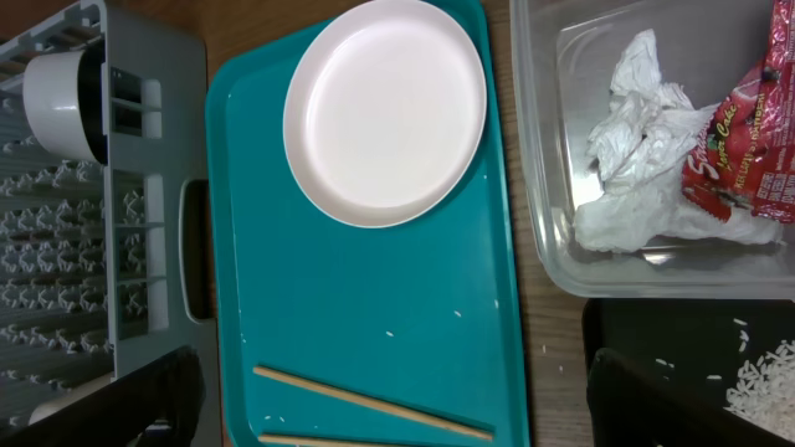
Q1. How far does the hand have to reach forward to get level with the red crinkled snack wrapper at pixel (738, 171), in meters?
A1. Around 0.120 meters.

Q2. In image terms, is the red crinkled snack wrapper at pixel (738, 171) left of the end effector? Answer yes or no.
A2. No.

